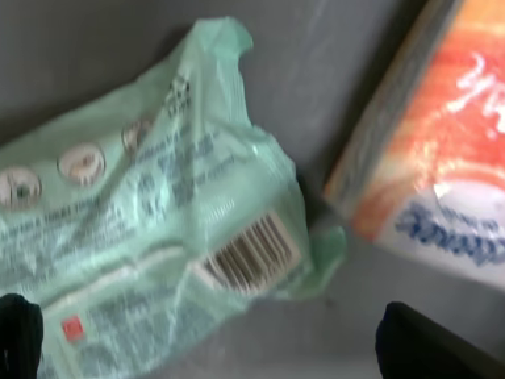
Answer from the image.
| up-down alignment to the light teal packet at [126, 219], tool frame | Up 1 cm |
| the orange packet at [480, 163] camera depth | 10 cm |
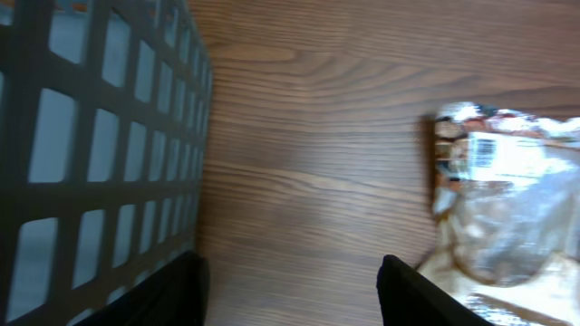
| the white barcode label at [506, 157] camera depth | 23 cm |
